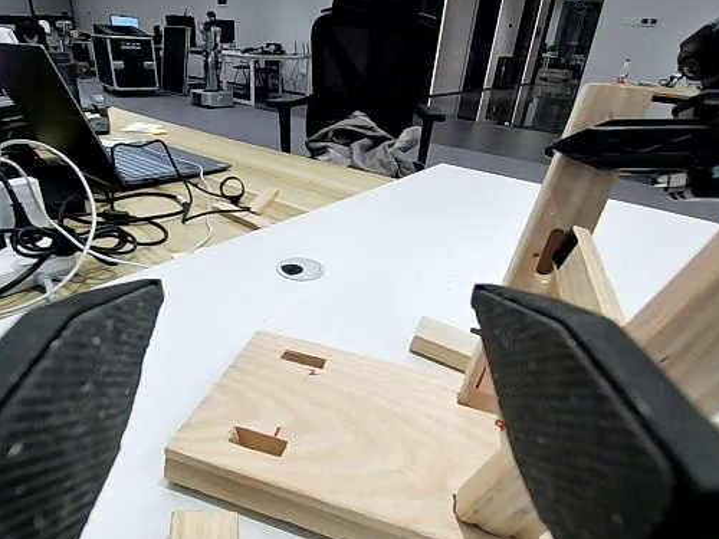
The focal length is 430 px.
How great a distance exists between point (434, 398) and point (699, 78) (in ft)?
0.862

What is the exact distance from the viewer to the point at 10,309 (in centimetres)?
39.0

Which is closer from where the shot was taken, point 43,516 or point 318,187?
point 43,516

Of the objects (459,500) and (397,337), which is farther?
(397,337)

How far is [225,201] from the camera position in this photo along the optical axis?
0.731 m

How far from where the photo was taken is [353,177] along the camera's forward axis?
3.119ft

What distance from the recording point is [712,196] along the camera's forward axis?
0.274 m

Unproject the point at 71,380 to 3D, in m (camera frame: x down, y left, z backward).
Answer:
(0.017, 0.044, -0.062)

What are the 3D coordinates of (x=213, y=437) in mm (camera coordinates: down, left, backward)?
(105, 91, -261)

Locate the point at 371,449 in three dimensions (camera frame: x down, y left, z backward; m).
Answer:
(0.112, -0.007, -0.270)

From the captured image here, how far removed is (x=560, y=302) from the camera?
8.1cm

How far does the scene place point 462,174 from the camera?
40.05 inches

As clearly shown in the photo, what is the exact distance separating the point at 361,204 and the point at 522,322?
697 mm

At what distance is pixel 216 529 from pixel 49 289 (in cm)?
33.2

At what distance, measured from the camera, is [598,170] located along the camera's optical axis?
0.288 meters

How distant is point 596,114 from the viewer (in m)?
0.283

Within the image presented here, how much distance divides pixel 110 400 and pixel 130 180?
0.788 metres

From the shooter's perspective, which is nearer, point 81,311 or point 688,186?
point 81,311

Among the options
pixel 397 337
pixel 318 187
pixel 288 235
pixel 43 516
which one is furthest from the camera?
pixel 318 187

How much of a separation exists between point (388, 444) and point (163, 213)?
1.815 feet

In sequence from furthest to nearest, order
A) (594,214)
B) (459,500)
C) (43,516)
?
(594,214) > (459,500) > (43,516)

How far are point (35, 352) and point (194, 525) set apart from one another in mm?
215

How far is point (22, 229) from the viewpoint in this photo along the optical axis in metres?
0.448
